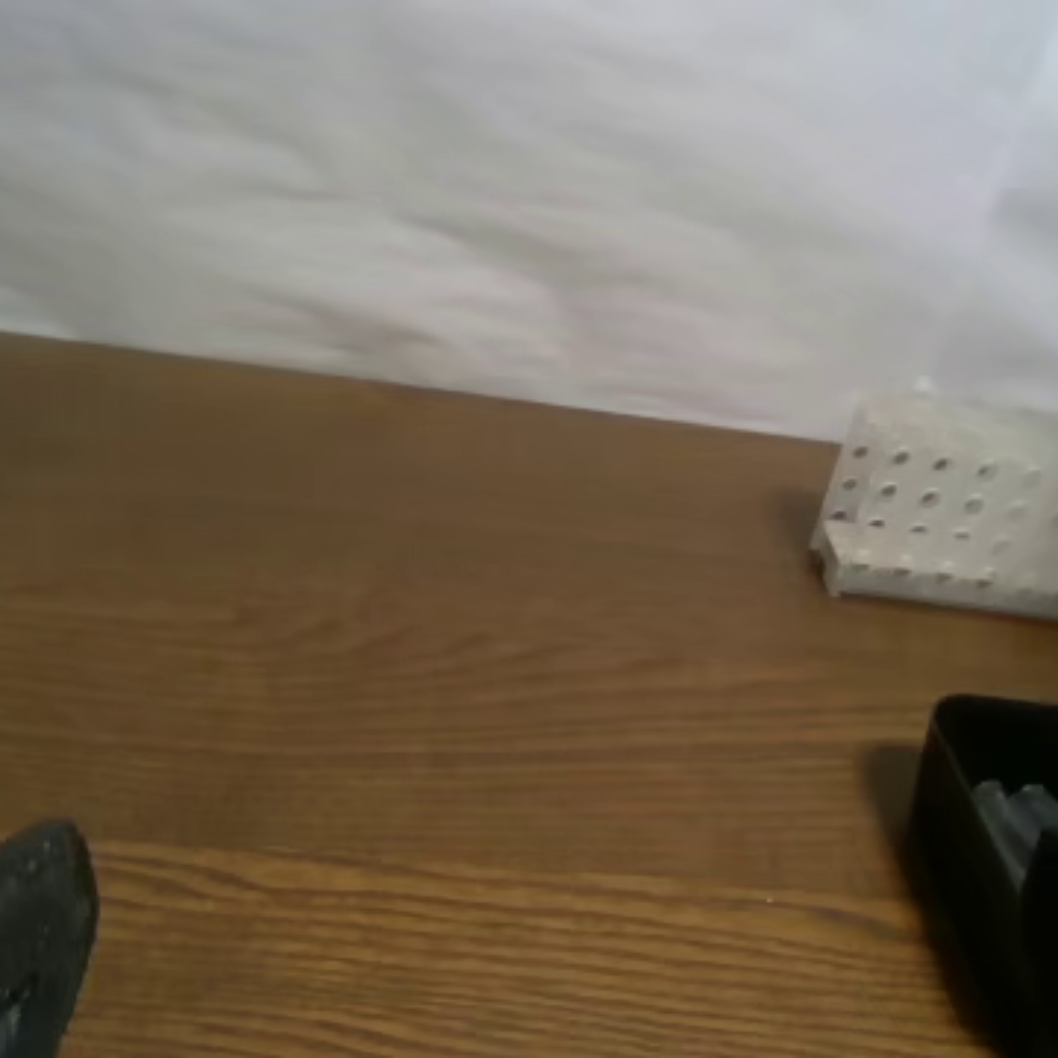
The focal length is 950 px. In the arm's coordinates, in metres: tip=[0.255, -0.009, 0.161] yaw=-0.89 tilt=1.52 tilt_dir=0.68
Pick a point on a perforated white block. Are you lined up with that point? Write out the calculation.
Perforated white block: at (1018, 512)
Where the gripper would land if lowered straight down: below the picture
Error right in the picture ≈ 0.240 m
Error up in the picture ≈ 0.357 m
Picture right, in the arm's axes = (cos(yaw), sin(yaw)) = (cos(-0.89), sin(-0.89)) = (0.629, -0.777)
Picture up, in the arm's axes = (-sin(yaw), cos(yaw)) = (0.777, 0.629)
Move = error right × picture right + error up × picture up = 0.240 × (0.629, -0.777) + 0.357 × (0.777, 0.629) = (0.428, 0.038) m
Target = tip + move = (0.255, -0.009) + (0.428, 0.038) = (0.683, 0.029) m
Length of the move = √(0.428² + 0.038²) = 0.430 m
Lined up (within 0.02 m)? 0.430 ≥ 0.02, so no
